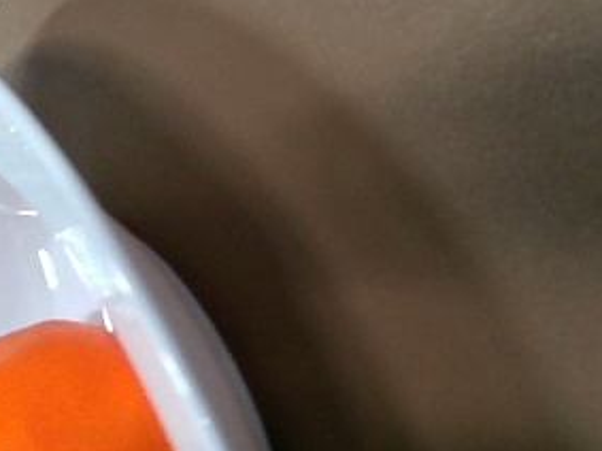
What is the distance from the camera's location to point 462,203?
0.118 metres

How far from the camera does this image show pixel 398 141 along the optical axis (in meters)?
0.124

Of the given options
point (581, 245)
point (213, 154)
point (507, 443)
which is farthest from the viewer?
point (213, 154)

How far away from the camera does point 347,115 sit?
0.427 feet

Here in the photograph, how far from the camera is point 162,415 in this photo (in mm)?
138

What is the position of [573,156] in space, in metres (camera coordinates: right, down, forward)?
(0.033, -0.008, 0.103)

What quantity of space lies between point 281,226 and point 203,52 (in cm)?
3.6

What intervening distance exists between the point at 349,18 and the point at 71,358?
90 mm

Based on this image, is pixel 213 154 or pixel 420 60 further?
pixel 213 154

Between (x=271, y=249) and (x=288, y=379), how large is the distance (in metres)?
0.029

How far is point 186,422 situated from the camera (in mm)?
127

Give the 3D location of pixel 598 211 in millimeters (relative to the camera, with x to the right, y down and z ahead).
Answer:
(36, -2, 102)

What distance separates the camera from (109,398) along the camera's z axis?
0.526 ft

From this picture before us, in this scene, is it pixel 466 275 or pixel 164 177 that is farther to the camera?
pixel 164 177

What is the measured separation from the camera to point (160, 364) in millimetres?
131

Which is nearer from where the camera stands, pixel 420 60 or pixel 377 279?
pixel 420 60

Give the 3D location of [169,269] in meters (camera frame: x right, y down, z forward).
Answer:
(-0.029, 0.009, 0.176)

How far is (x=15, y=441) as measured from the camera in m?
0.153

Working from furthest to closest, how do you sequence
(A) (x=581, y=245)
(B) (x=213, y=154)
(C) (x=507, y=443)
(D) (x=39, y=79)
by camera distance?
(D) (x=39, y=79) > (B) (x=213, y=154) > (C) (x=507, y=443) > (A) (x=581, y=245)

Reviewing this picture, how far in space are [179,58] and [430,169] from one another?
6.2cm

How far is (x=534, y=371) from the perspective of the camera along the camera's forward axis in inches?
4.65

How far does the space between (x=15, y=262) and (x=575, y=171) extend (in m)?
0.160
